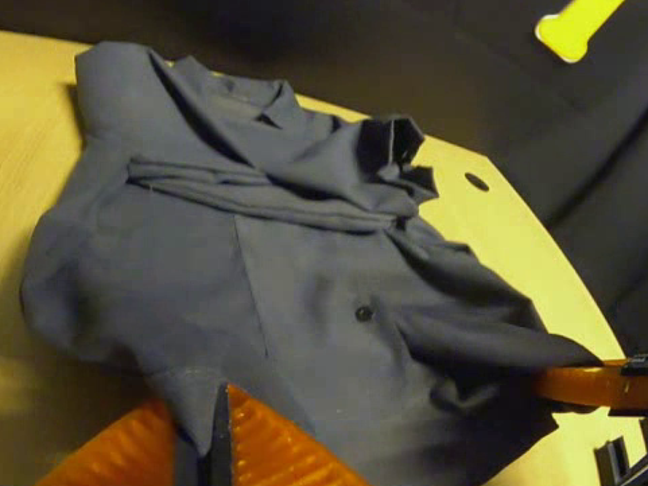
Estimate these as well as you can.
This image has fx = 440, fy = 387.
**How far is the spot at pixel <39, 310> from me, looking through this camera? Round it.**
0.20 m

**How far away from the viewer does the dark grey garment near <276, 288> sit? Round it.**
0.33 m

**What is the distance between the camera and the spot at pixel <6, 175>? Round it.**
0.28 m

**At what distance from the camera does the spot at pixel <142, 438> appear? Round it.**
0.10 m

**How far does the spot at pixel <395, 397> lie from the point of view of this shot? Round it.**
0.30 m

